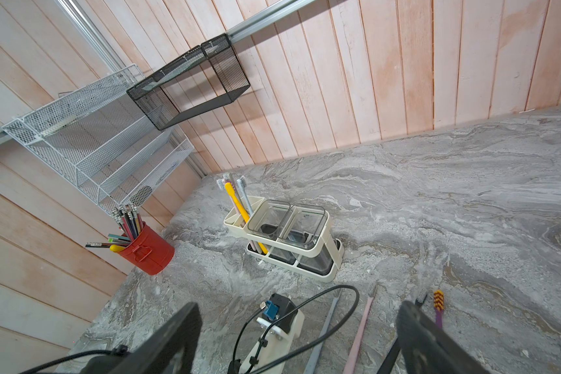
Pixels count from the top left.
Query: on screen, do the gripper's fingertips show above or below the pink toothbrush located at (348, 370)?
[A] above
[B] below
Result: A
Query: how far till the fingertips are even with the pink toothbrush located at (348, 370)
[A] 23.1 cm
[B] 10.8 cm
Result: B
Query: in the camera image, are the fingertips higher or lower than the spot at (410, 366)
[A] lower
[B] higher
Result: B
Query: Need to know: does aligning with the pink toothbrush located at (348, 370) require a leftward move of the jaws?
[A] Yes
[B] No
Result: B
